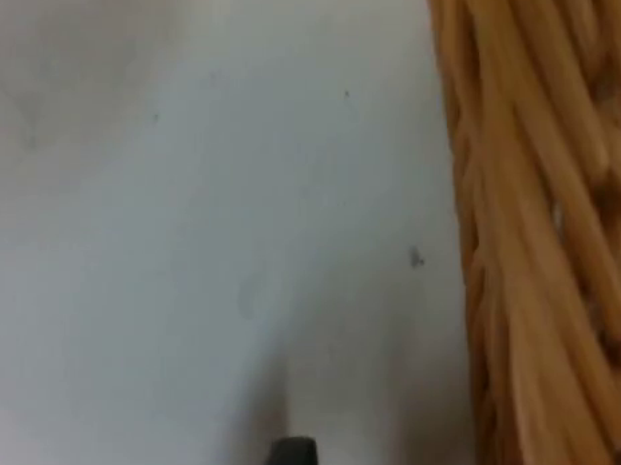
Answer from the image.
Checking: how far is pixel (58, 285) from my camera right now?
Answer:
11.7 centimetres
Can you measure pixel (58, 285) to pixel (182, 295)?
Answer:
1.8 centimetres
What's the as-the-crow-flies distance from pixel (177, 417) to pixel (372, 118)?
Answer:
5.6 centimetres
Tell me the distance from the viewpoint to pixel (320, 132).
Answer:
12.9 centimetres
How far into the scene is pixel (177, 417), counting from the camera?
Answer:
12.4 centimetres
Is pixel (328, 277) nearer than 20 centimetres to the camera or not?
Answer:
yes
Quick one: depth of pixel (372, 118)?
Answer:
13.2 centimetres
